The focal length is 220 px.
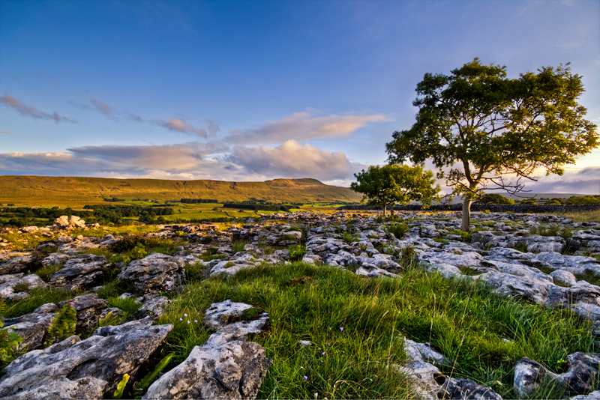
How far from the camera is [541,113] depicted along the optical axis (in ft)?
44.4

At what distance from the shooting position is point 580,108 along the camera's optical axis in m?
13.0

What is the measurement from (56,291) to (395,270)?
11.2 meters

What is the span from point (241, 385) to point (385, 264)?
7003mm

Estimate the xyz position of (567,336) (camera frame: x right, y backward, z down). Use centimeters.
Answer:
(453, -365, 232)

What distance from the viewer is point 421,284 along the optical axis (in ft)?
18.9

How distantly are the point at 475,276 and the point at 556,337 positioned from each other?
2.48 metres

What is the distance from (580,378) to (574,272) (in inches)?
302

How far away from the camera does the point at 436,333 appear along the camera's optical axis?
3721mm

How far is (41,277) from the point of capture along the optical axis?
26.1ft

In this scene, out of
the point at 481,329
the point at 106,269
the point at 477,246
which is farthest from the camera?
the point at 477,246

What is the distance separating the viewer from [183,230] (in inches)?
883

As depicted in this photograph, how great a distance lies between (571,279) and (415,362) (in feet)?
23.0

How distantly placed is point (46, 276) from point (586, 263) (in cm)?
1972

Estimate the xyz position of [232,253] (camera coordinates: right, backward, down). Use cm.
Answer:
(-390, -1255, 312)

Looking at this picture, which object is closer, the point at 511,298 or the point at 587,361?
the point at 587,361

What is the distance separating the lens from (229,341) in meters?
3.49

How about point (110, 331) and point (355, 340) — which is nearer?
point (355, 340)

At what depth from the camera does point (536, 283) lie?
5.45 meters

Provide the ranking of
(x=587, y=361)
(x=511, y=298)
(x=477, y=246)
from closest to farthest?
(x=587, y=361) < (x=511, y=298) < (x=477, y=246)

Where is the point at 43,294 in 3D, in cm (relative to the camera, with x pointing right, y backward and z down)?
(-753, -634, 277)

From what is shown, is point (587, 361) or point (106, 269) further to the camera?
point (106, 269)

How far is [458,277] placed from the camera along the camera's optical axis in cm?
613
